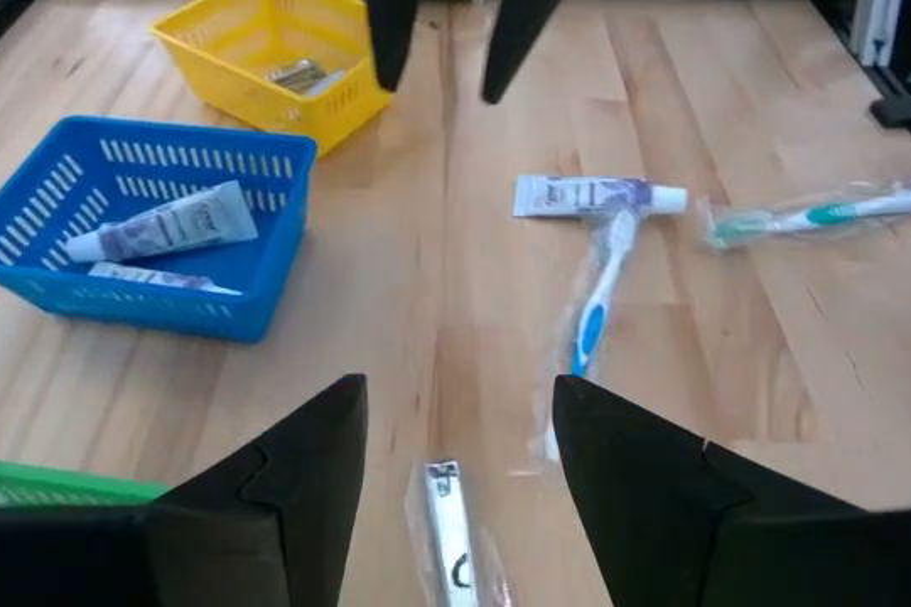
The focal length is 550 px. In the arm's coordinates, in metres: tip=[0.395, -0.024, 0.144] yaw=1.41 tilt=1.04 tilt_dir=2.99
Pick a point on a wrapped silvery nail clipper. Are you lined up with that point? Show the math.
Wrapped silvery nail clipper: at (446, 538)
Spot straight below the gripper: (442, 580)
Error right in the image ~ 0.002 m
Error up in the image ~ 0.015 m
Image right, in the arm's axes = (cos(yaw), sin(yaw)) = (cos(1.41), sin(1.41)) = (0.160, 0.987)
Image up, in the arm's axes = (-sin(yaw), cos(yaw)) = (-0.987, 0.160)
Move = error right * image right + error up * image up = 0.002 * (0.160, 0.987) + 0.015 * (-0.987, 0.160) = (-0.014, 0.004) m
New position = tip + move = (0.395, -0.024) + (-0.014, 0.004) = (0.381, -0.020) m
Distance to move = sqrt((-0.014)**2 + 0.004**2) = 0.015 m
Lined up (within 0.02 m)? 0.015 < 0.02, so yes
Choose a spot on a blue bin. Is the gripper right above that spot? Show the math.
Blue bin: at (56, 277)
Spot straight below the gripper: (442, 580)
Error right in the image ~ -0.174 m
Error up in the image ~ 0.112 m
Image right, in the arm's axes = (cos(yaw), sin(yaw)) = (cos(1.41), sin(1.41)) = (0.160, 0.987)
Image up, in the arm's axes = (-sin(yaw), cos(yaw)) = (-0.987, 0.160)
Move = error right * image right + error up * image up = -0.174 * (0.160, 0.987) + 0.112 * (-0.987, 0.160) = (-0.138, -0.154) m
New position = tip + move = (0.395, -0.024) + (-0.138, -0.154) = (0.257, -0.178) m
Distance to move = sqrt((-0.138)**2 + (-0.154)**2) = 0.207 m
Lined up (within 0.02 m)? 0.207 >= 0.02, so no
